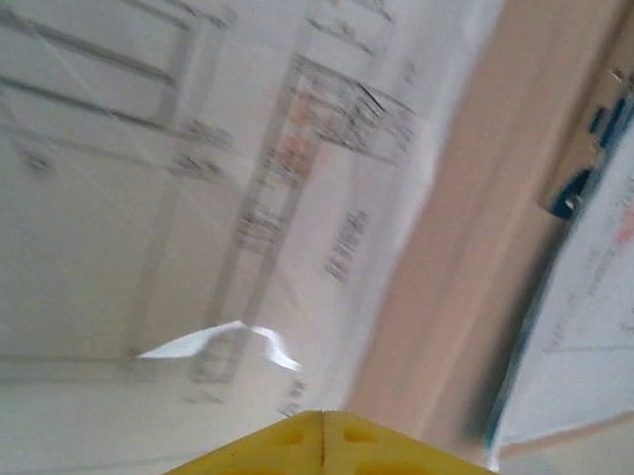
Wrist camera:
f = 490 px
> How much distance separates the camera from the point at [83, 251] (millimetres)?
About 85 millimetres.
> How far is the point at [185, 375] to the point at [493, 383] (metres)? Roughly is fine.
About 0.13 metres.
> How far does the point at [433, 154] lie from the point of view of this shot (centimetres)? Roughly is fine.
About 12 centimetres.
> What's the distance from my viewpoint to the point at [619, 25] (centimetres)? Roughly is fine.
About 14 centimetres.
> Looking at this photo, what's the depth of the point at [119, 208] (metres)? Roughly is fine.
About 0.09 metres.
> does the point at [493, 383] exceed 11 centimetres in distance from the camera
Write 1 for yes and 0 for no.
1
